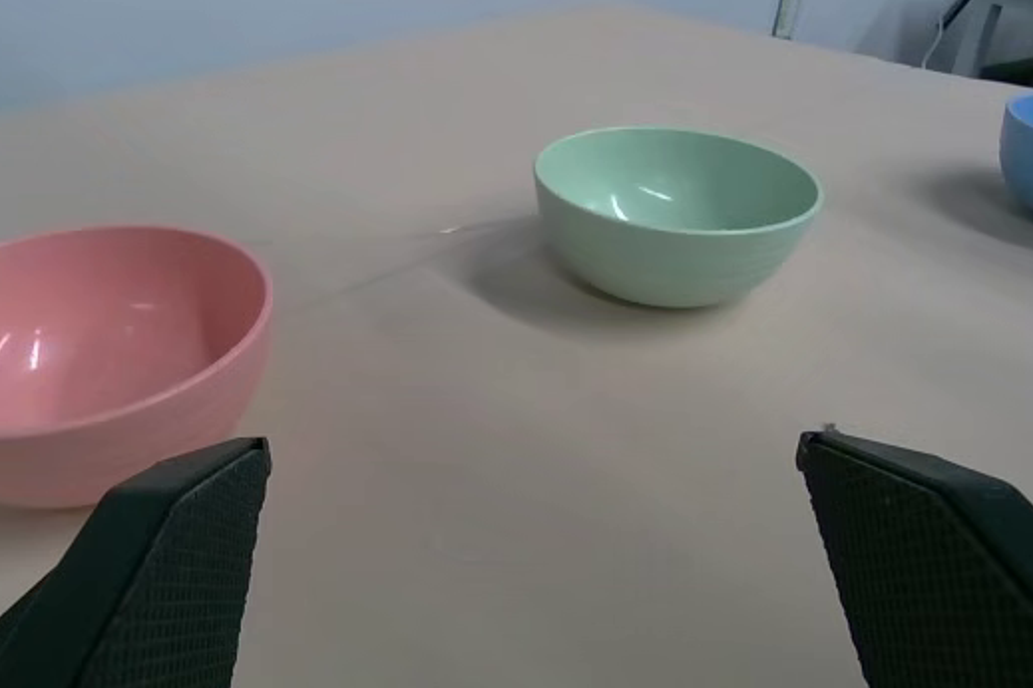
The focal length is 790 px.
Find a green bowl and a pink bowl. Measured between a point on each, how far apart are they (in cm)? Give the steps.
Green bowl: at (679, 209), depth ≈ 41.8 cm
Pink bowl: at (56, 360), depth ≈ 30.2 cm
Difference across the image ≈ 28.5 cm
Depth difference = 41.8 - 30.2 = 11.6 cm
Distance = √(difference across the image² + depth difference²) = √(28.5² + 11.6²) = 30.8 cm
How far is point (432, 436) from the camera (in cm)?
29.2
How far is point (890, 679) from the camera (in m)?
0.086
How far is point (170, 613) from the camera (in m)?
0.069
